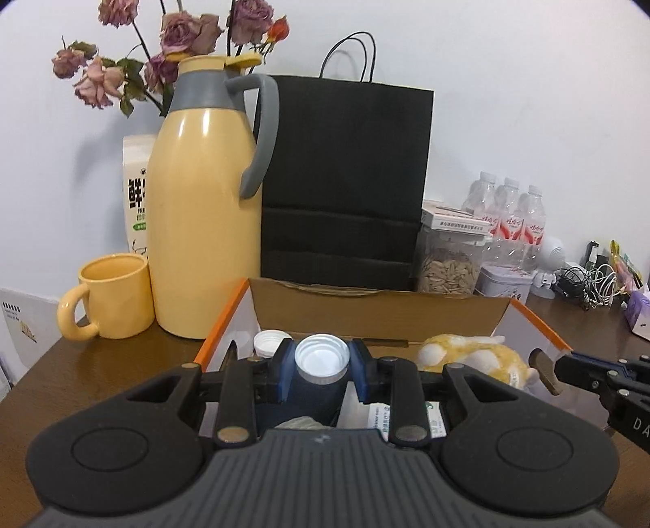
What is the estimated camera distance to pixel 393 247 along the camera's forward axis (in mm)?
445

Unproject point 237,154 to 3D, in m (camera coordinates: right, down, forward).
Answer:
(-0.085, -0.117, 0.280)

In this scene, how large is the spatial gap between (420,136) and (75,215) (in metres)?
0.72

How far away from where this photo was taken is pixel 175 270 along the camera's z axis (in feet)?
0.96

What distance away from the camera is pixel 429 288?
461mm

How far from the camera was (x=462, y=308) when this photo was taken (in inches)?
13.20

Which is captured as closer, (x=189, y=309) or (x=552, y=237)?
(x=189, y=309)

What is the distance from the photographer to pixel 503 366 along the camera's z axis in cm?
17.9

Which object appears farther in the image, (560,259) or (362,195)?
(560,259)

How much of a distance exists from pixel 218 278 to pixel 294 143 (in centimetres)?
22.3

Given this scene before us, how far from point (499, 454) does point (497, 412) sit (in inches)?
0.64

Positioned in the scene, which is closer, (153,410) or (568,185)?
(153,410)

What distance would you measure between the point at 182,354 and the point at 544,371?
389 mm

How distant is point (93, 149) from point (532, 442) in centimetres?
75.1

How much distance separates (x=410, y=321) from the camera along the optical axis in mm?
341

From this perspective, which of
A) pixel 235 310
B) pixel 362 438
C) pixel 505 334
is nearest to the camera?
pixel 362 438

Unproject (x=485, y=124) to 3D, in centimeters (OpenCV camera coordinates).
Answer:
(31.8, -28.9, 48.5)

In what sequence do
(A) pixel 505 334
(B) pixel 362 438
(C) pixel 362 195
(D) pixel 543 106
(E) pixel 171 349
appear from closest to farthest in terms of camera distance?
(B) pixel 362 438 → (E) pixel 171 349 → (A) pixel 505 334 → (C) pixel 362 195 → (D) pixel 543 106

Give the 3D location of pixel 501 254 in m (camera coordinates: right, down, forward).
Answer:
(0.348, -0.032, 0.521)

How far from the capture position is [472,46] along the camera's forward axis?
1.391 feet

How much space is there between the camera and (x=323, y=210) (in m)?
0.43

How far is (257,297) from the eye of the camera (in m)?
0.33

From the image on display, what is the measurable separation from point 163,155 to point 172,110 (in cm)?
5.4
